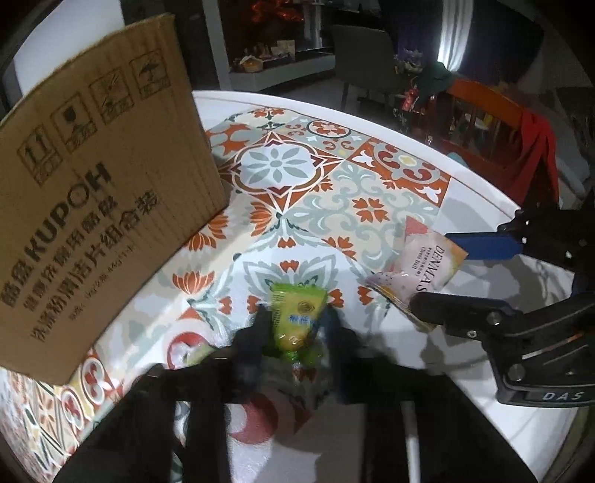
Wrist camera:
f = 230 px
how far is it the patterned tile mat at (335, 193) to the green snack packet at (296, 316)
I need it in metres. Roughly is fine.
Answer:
0.11 metres
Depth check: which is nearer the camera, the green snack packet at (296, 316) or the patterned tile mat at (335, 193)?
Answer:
The green snack packet
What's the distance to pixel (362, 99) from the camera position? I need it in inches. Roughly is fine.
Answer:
62 inches
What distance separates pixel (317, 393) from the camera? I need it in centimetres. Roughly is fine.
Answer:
11 centimetres
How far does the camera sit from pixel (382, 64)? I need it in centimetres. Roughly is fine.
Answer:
85 centimetres
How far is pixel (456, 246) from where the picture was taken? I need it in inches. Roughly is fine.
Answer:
5 inches
